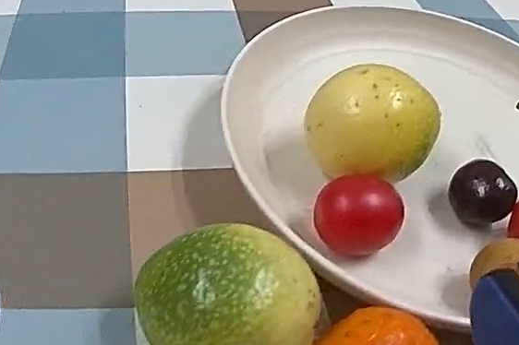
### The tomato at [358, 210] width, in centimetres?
3.2 cm

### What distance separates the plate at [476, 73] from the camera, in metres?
0.300 m

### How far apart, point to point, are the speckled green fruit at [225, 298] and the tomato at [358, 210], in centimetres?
6.7 cm

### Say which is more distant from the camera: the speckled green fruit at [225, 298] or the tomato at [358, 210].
the tomato

